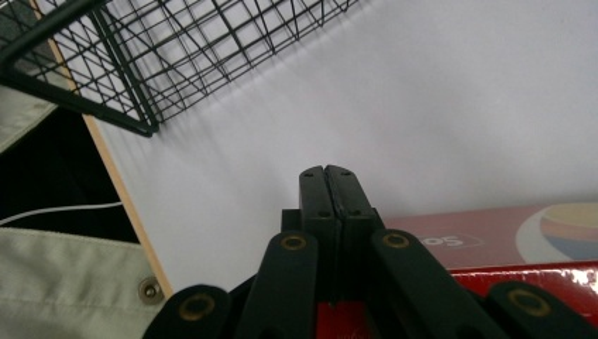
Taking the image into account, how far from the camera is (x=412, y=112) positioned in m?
0.146

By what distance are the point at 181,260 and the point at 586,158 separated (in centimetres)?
19.4

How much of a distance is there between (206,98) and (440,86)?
11.6 cm

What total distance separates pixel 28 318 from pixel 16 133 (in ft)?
0.379

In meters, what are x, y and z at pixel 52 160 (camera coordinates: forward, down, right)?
(0.227, -0.008, -0.183)

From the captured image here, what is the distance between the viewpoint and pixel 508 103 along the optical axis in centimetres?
14.0

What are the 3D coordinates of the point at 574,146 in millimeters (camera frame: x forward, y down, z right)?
(136, -11, 124)

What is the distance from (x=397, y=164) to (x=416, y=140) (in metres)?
0.015

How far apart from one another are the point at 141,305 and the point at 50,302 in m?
0.049

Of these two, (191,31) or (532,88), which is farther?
(191,31)

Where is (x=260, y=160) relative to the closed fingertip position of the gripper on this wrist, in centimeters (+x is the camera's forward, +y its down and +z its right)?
(4.0, -1.3, -2.8)

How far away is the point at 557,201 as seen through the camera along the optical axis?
0.446ft

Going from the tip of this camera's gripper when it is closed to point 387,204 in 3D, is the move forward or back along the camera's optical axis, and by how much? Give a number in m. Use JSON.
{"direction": "forward", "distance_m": 0.032}

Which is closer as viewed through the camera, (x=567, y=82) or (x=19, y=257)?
(x=567, y=82)

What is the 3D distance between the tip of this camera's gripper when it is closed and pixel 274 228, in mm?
46

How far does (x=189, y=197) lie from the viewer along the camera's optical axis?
0.155 m

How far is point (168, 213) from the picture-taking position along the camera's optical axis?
156mm

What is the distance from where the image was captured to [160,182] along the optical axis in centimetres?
15.8

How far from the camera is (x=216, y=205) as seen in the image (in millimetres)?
153

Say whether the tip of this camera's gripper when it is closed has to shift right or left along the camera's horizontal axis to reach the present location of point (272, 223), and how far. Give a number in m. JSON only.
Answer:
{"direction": "left", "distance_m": 0.021}

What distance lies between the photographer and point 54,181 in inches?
8.82

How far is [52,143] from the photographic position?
0.229 metres

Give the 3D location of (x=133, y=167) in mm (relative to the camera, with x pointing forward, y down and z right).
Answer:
(160, -2, -86)

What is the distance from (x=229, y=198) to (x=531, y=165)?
0.465 ft
